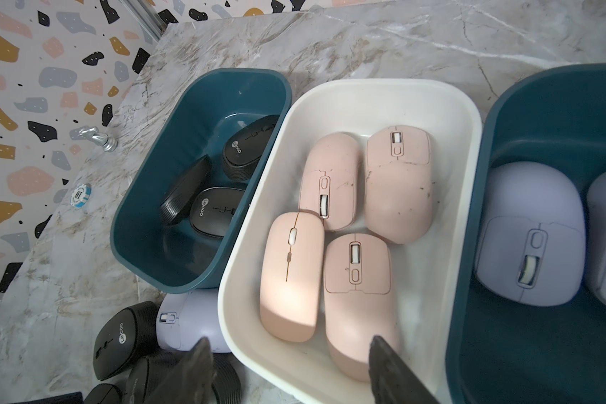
Of the pink mouse at 357,274 and the white bin, the one with the larger depth is the white bin.
The width across the pink mouse at 357,274 works out to 55 mm.
